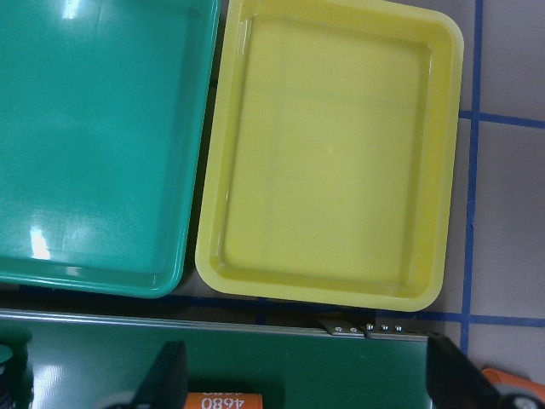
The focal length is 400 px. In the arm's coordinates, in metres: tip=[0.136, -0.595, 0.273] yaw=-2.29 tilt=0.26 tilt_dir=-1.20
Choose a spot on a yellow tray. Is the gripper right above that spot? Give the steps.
Yellow tray: pixel (326, 200)
Where the gripper would land: (258, 290)
Error right in the picture ~ 0.080 m
Error up in the picture ~ 0.094 m
Picture right, in the arm's axes = (cos(yaw), sin(yaw)) = (cos(-2.29), sin(-2.29)) = (-0.659, -0.752)
Picture up, in the arm's axes = (-sin(yaw), cos(yaw)) = (0.752, -0.659)
Move = error right * picture right + error up * picture up = 0.080 * (-0.659, -0.752) + 0.094 * (0.752, -0.659) = (0.018, -0.122) m
Goal = tip + move = (0.136, -0.595) + (0.018, -0.122) = (0.154, -0.717) m
Length of the move = sqrt(0.018**2 + (-0.122)**2) = 0.123 m
Lined up (within 0.02 m)? 0.123 >= 0.02, so no
